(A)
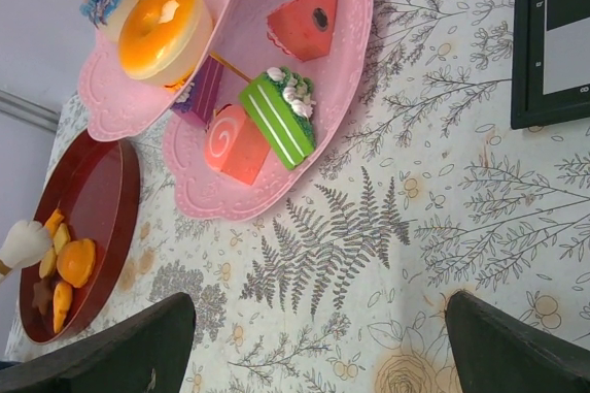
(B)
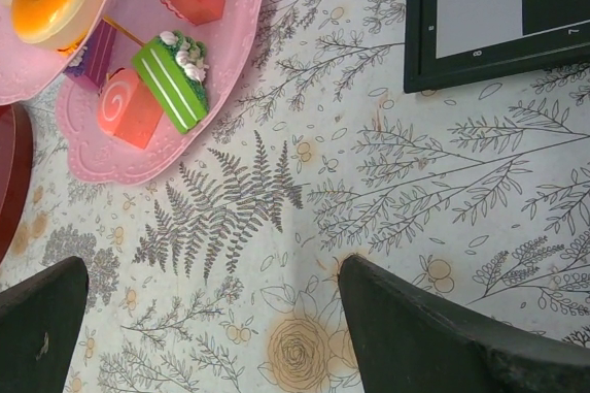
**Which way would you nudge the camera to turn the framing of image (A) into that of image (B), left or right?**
right

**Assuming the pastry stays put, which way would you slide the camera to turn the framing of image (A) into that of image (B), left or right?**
right

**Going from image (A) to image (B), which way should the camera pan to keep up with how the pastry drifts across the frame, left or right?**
left

